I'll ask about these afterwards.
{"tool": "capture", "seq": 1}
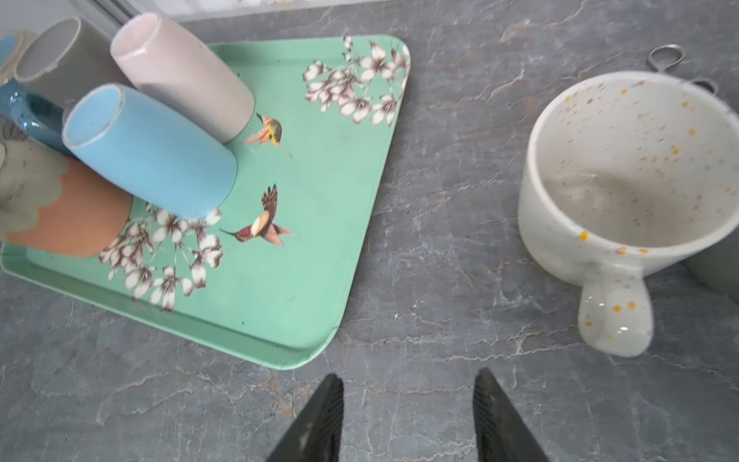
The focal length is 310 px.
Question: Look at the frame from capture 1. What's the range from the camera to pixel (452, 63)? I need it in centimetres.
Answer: 29.5 centimeters

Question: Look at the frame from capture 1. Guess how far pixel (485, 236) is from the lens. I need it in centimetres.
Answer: 23.1 centimeters

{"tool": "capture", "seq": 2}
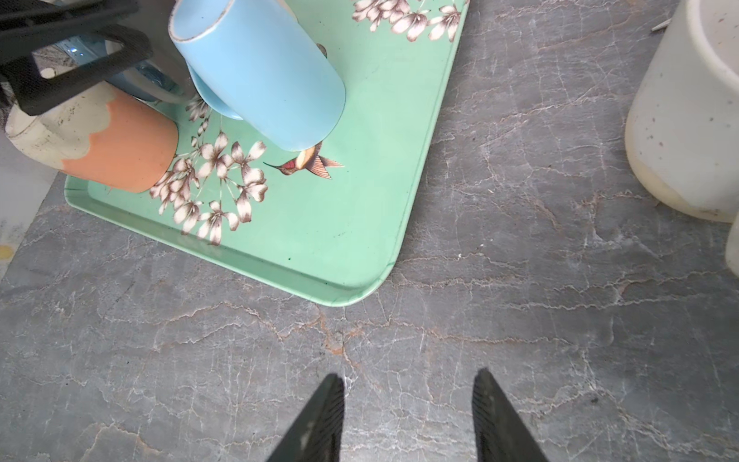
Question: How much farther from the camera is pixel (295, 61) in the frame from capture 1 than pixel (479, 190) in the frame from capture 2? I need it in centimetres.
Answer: 17.0 centimeters

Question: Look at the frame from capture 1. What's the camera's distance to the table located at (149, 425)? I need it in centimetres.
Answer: 28.4 centimeters

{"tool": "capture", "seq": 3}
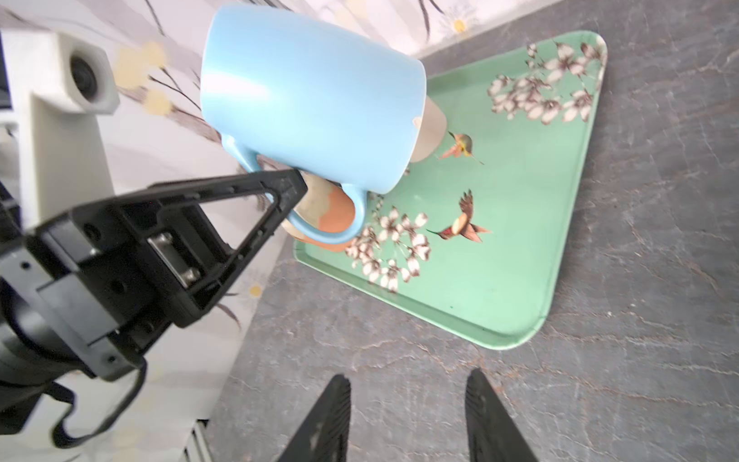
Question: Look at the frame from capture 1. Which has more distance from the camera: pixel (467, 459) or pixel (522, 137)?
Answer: pixel (522, 137)

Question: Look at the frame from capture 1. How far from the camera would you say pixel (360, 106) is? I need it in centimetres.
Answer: 31.2 centimeters

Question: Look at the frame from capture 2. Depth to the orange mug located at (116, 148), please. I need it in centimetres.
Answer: 31.5 centimeters

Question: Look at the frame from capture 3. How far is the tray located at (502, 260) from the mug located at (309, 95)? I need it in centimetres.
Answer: 21.8 centimeters

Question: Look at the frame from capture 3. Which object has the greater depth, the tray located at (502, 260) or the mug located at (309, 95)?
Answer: the tray

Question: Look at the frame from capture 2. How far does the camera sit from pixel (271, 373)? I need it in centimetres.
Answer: 23.9 centimeters

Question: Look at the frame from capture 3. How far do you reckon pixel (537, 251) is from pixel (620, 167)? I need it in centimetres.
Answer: 9.3 centimeters

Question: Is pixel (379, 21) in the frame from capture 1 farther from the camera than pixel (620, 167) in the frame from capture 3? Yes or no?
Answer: yes

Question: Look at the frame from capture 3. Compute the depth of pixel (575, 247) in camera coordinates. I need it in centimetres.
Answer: 23.8 centimeters

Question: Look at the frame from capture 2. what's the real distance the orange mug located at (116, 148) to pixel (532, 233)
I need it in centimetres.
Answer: 36.9 centimeters

